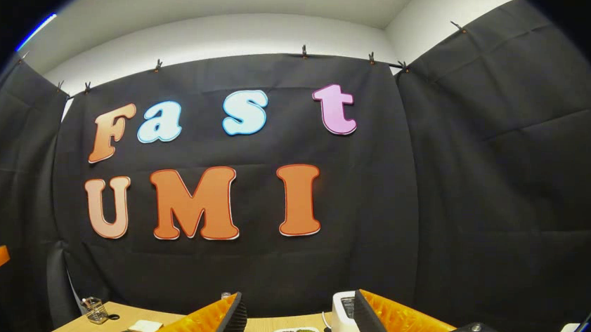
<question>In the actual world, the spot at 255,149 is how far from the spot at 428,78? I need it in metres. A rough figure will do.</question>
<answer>Straight-line distance, the spot at 255,149 to the spot at 428,78: 1.12 metres.</answer>
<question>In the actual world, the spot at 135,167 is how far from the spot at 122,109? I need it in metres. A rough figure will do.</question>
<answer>Straight-line distance, the spot at 135,167 to the spot at 122,109: 0.44 metres.</answer>
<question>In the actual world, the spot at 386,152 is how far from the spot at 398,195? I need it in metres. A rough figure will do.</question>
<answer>Straight-line distance, the spot at 386,152 to the spot at 398,195: 0.25 metres.</answer>
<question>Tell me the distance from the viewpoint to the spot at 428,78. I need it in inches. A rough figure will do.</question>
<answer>The camera is separated from the spot at 428,78 by 43 inches.</answer>
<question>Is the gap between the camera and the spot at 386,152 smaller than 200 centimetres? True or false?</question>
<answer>true</answer>
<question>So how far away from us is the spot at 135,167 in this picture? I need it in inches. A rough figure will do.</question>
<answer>Along the camera's viewing axis, the spot at 135,167 is 34 inches out.</answer>
